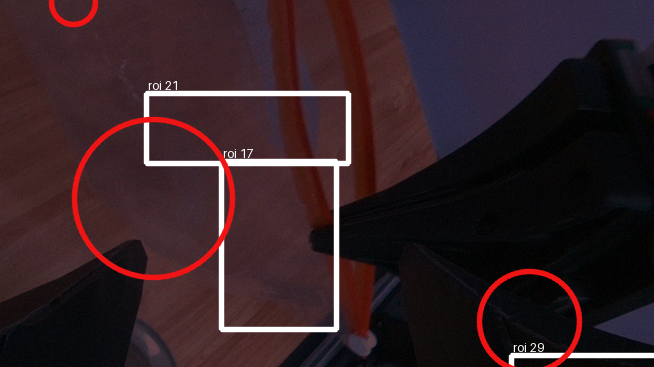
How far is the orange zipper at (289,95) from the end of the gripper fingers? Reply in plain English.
The distance separating the orange zipper at (289,95) from the fingertips is 7.5 cm.

